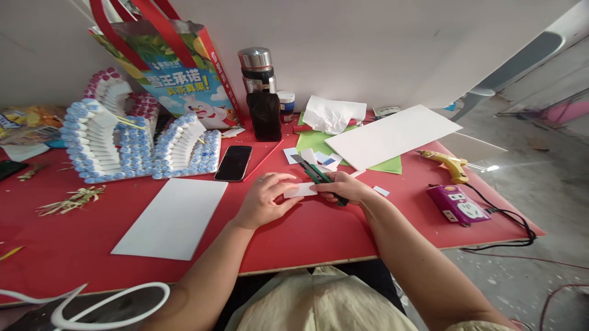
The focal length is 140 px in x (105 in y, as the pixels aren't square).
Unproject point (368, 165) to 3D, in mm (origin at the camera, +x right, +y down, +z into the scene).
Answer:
(202, -2, 380)

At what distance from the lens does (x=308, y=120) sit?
1.443 feet

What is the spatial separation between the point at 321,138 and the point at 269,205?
1.057 ft

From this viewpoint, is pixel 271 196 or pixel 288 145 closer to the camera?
pixel 271 196

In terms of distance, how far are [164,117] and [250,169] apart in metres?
0.422

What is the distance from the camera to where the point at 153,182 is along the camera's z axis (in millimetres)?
356

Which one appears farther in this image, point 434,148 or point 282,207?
point 434,148

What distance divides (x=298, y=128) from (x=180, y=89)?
314mm

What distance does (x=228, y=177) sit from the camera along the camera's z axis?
0.648 meters

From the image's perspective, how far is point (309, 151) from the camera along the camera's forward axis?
1.345 feet

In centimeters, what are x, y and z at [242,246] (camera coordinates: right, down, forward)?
(-8.4, 17.8, 23.7)

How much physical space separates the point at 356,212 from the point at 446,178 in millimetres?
292

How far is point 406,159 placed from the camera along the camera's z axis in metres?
0.407

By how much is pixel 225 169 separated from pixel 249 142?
309 millimetres

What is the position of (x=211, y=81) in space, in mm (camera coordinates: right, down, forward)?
(-181, -247, 316)

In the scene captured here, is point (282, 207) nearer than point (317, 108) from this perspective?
Yes

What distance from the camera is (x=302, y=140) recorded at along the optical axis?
0.451m

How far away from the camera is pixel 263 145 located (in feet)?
1.418

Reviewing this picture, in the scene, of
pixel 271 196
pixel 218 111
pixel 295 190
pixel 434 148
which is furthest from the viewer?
pixel 434 148

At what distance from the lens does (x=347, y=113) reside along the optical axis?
1.526 feet

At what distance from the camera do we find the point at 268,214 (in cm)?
24.7

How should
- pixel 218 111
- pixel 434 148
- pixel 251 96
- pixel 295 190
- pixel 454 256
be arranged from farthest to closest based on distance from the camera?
pixel 454 256 > pixel 434 148 > pixel 218 111 > pixel 251 96 > pixel 295 190

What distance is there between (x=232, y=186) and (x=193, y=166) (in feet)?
0.407
